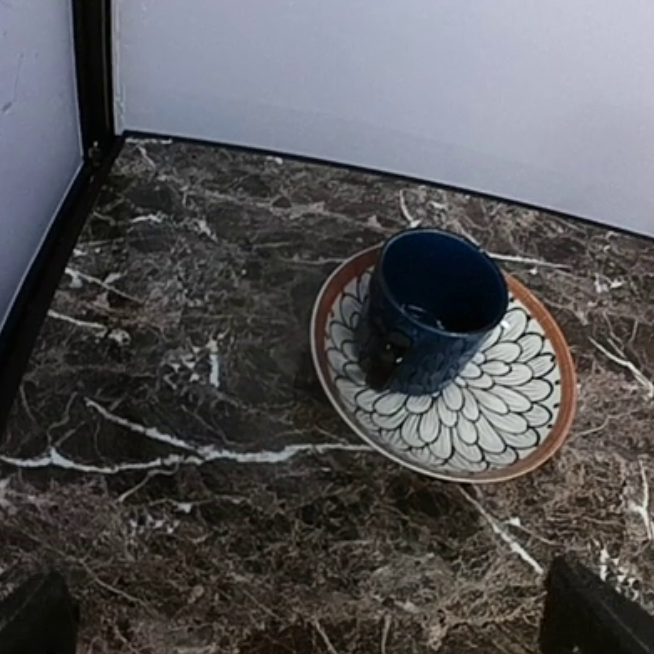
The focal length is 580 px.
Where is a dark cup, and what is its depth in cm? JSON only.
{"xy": [437, 293], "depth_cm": 40.7}
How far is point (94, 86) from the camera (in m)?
0.522
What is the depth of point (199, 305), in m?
0.429
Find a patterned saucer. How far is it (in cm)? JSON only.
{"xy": [500, 418], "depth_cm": 39.6}
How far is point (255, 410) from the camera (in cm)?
38.2
